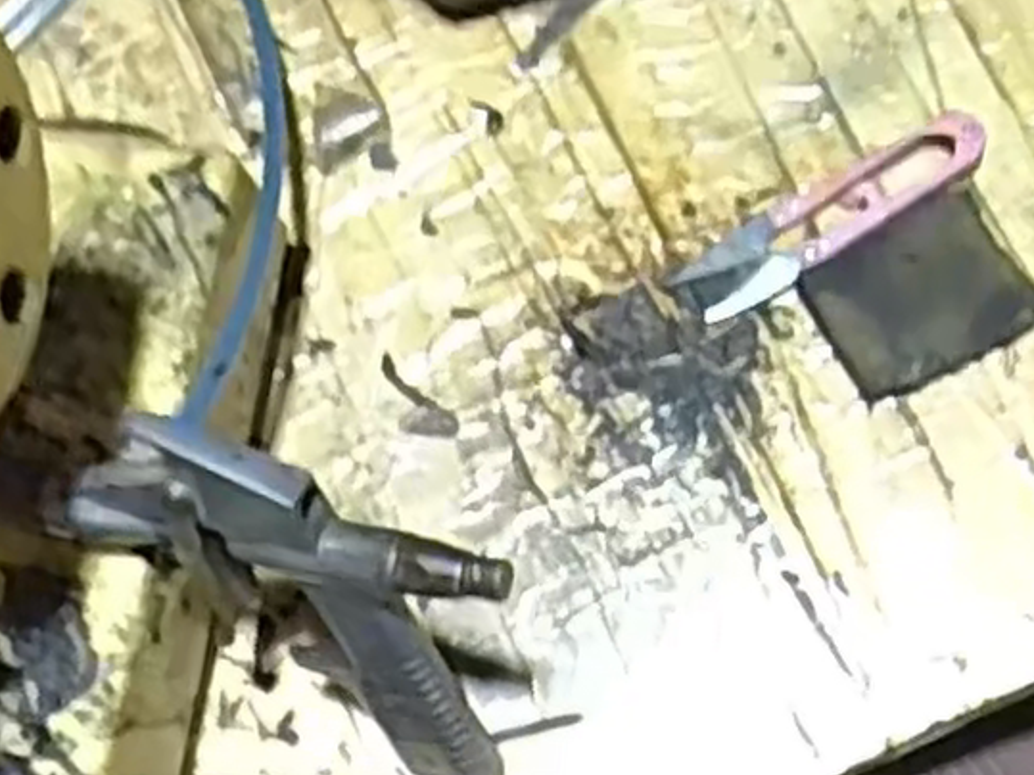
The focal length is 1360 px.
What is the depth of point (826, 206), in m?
0.407
